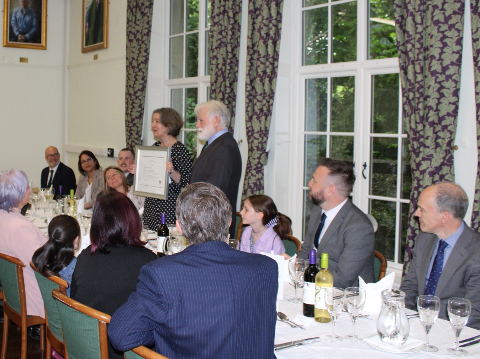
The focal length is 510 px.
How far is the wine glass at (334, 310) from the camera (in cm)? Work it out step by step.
Edges: (334, 287), (334, 341)
Physical size ≈ 24.3 cm
Size in pixels = 341 - 287 = 54 px
Distance from the camera = focal length × physical size / size in pixels = 510 × 24.3 / 54 = 229.5 cm
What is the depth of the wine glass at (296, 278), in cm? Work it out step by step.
Edges: (297, 258), (296, 303)
Physical size ≈ 24.2 cm
Size in pixels = √((297 - 296)² + (303 - 258)²) = 45 px
Distance from the camera = focal length × physical size / size in pixels = 510 × 24.2 / 45 = 274.3 cm
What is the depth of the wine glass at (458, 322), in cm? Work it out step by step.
Edges: (458, 297), (458, 355)
Physical size ≈ 24.3 cm
Size in pixels = 355 - 297 = 58 px
Distance from the camera = focal length × physical size / size in pixels = 510 × 24.3 / 58 = 213.7 cm
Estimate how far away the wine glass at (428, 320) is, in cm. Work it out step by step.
Edges: (428, 295), (428, 351)
Physical size ≈ 24.1 cm
Size in pixels = 351 - 295 = 56 px
Distance from the camera = focal length × physical size / size in pixels = 510 × 24.1 / 56 = 219.5 cm
